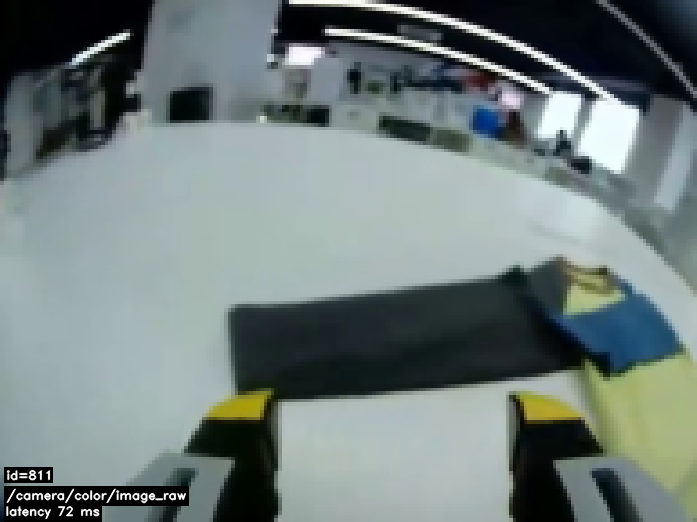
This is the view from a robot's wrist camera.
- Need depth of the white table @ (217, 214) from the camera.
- The camera is 36.0cm from the white table @ (217, 214).
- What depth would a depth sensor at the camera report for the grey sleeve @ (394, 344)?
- Looks like 21.8cm.
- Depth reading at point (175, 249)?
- 28.7cm from the camera.
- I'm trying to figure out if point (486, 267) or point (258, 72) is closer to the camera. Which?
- That's point (486, 267).
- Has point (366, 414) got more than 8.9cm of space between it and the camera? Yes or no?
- Yes
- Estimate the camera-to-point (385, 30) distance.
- Approximately 484.5cm.
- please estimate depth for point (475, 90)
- Estimated at 542.9cm.
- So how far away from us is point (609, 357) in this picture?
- It's about 17.4cm away.
